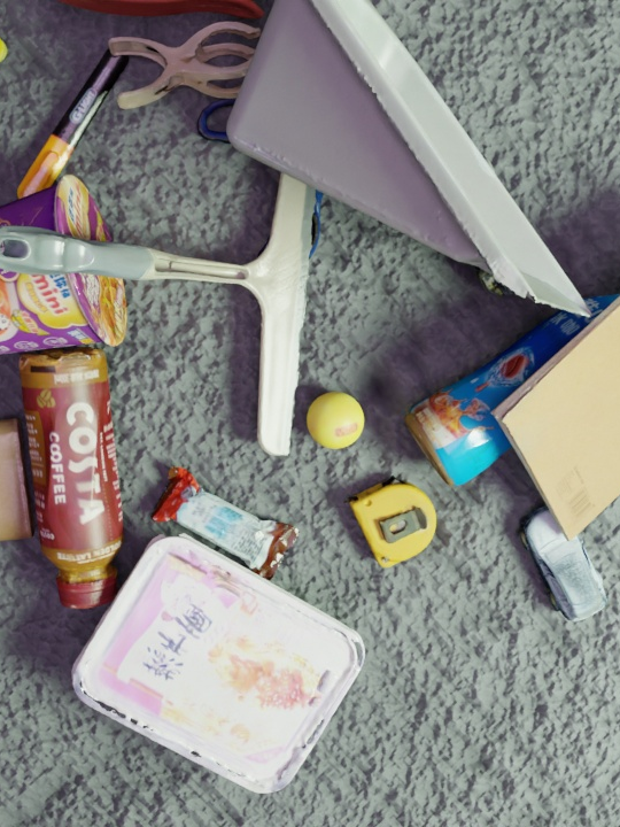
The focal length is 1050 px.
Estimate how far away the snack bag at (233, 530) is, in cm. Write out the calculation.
Edge pixels: (164, 491), (285, 554)
Actual size ~ 9.7 cm
Size in the image = sqrt((285 - 164)**2 + (554 - 491)**2) = 136 px
Depth = focal length * actual size / size in the image = 1050 * 9.7 / 136 = 74.9 cm
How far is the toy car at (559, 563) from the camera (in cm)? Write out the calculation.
Edge pixels: (537, 509), (591, 616)
Actual size ~ 8.9 cm
Size in the image = sqrt((591 - 537)**2 + (616 - 509)**2) = 120 px
Depth = focal length * actual size / size in the image = 1050 * 8.9 / 120 = 77.9 cm
